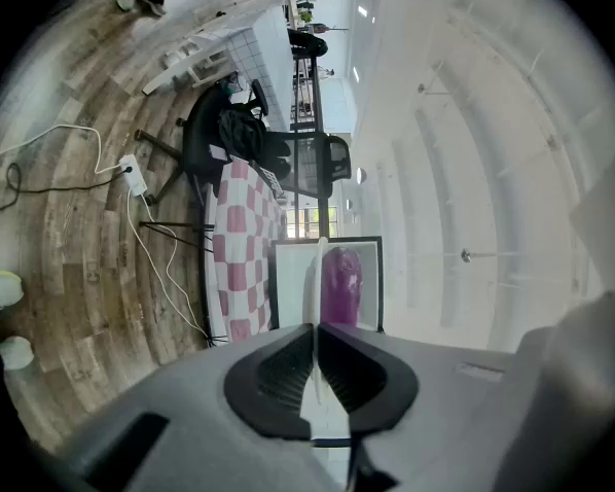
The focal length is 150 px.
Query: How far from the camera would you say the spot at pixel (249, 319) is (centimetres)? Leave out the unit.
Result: 48.0
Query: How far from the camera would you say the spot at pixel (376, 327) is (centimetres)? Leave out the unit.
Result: 59.1
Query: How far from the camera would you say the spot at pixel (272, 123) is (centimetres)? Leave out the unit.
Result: 96.1
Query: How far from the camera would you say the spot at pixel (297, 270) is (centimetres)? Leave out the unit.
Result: 65.8
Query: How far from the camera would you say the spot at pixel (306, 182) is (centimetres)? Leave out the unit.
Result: 101.3
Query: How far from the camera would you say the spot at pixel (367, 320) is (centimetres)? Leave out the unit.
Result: 66.2
